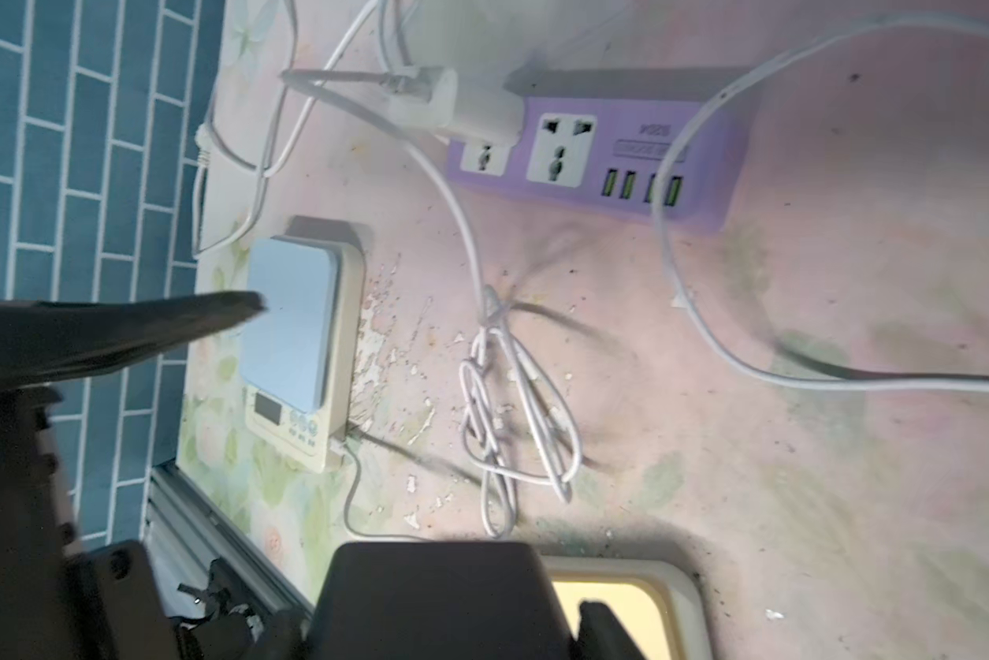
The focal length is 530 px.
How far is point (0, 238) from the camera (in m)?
0.562
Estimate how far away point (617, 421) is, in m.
0.284
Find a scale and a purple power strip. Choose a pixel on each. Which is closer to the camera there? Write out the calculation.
Scale: pixel (298, 337), depth: about 43.6 cm
Purple power strip: pixel (634, 127), depth: about 25.2 cm
Depths: 25.2 < 43.6
Closer to the camera: purple power strip
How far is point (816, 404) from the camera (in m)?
0.225
